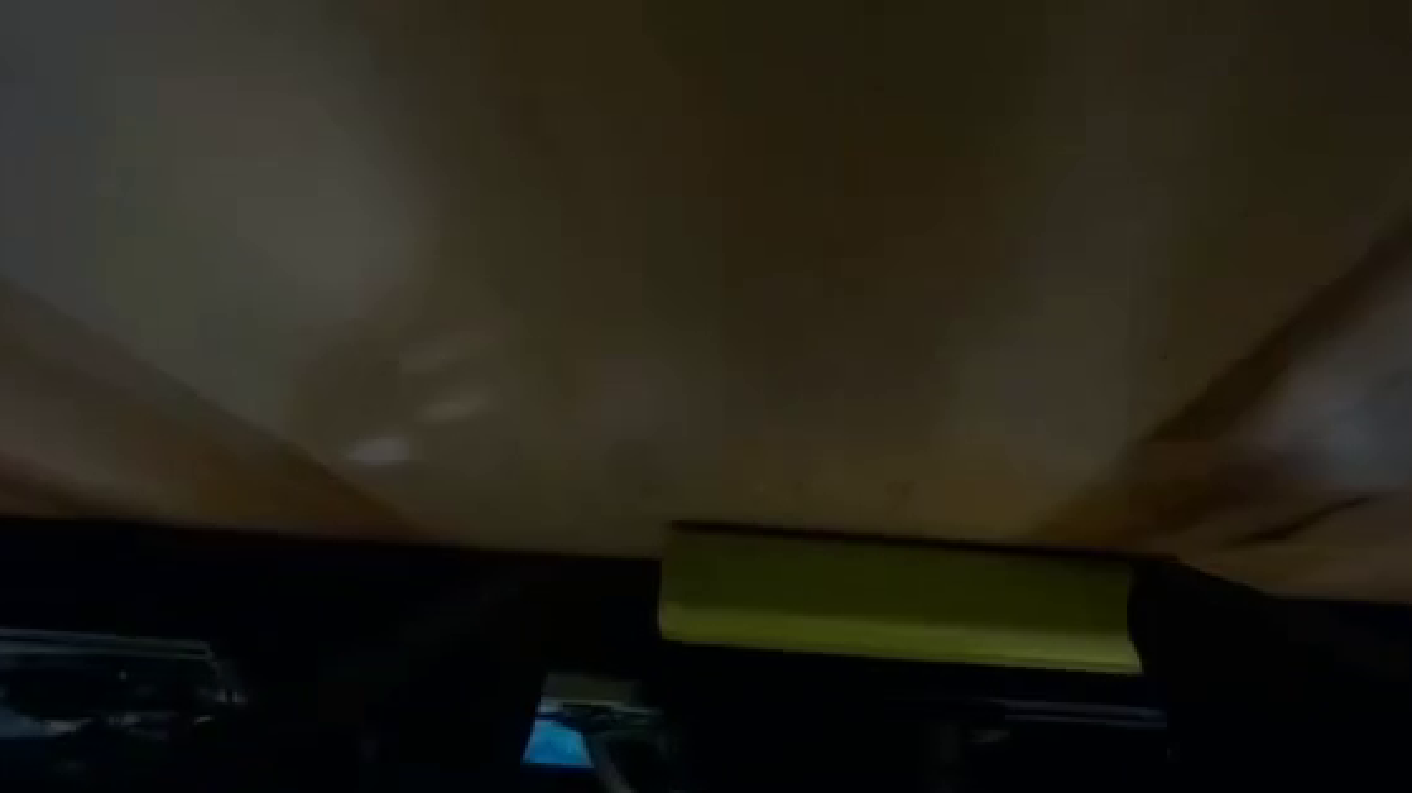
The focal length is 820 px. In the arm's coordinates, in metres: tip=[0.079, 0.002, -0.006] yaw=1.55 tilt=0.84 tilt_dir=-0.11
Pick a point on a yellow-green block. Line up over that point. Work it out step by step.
Yellow-green block: pixel (897, 602)
Going straight down, the gripper lands at: (843, 599)
Error right in the image ≈ 0.007 m
Error up in the image ≈ 0.001 m
Image right, in the arm's axes = (cos(yaw), sin(yaw)) = (cos(1.55), sin(1.55)) = (0.021, 1.000)
Image up, in the arm's axes = (-sin(yaw), cos(yaw)) = (-1.000, 0.021)
Move = error right * image right + error up * image up = 0.007 * (0.021, 1.000) + 0.001 * (-1.000, 0.021) = (-0.001, 0.007) m
Target = tip + move = (0.079, 0.002) + (-0.001, 0.007) = (0.078, 0.009) m
Length of the move = sqrt((-0.001)^2 + 0.007^2) = 0.007 m
Lined up already (within 0.02 m)? 0.007 < 0.02, so yes
